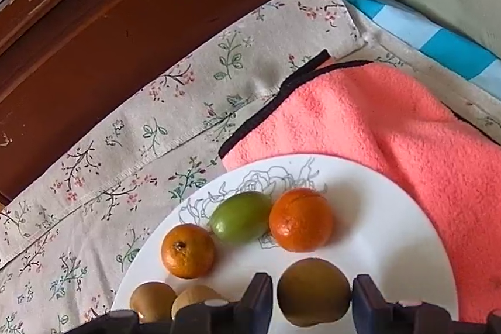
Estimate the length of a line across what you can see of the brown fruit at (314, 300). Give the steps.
Actual size ≈ 2.2 cm
Opposite edges: (307, 258), (319, 324)
Size in pixels = √((319 - 307)² + (324 - 258)²) = 67 px
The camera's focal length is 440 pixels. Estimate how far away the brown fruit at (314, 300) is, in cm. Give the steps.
Distance from the camera = focal length · actual size / size in pixels = 440 · 2.2 / 67 = 14.4 cm
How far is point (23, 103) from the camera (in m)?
0.33
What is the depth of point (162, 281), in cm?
25.0
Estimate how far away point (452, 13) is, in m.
0.31
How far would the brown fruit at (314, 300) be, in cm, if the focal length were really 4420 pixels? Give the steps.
Distance from the camera = focal length · actual size / size in pixels = 4420 · 2.2 / 67 = 145.1 cm
